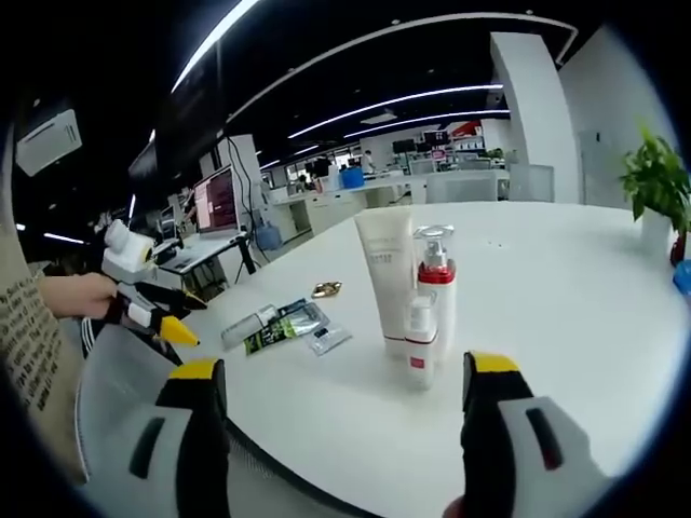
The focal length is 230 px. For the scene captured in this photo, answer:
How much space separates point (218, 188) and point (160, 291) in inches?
21.71

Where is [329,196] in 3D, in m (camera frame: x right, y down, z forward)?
(-0.178, -0.814, 2.933)

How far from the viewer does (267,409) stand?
8.99 inches

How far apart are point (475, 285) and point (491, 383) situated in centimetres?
36.0

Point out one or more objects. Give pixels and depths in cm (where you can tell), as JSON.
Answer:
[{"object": "red-collared pump bottle", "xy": [437, 283], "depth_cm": 20.5}, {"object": "white tube", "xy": [384, 283], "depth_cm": 24.1}, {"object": "small white bottle", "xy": [420, 343], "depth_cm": 18.8}, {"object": "white worktop", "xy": [561, 313]}]

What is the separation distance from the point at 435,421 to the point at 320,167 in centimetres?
446.5

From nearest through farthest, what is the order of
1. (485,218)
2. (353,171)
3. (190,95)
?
(190,95) < (485,218) < (353,171)

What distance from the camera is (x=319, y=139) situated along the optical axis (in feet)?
16.75

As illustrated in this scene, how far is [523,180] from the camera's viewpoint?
135.3 cm

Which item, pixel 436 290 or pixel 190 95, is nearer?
pixel 436 290

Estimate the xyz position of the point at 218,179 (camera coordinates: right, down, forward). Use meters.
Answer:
(-0.440, -0.278, 0.681)

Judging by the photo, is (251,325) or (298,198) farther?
(298,198)

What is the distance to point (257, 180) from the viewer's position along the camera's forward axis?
166.04 inches

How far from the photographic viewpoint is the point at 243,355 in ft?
1.11

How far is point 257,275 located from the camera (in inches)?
26.94

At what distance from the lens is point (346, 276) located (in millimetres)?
539

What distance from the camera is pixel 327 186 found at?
304.3 centimetres

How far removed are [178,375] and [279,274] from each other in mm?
592
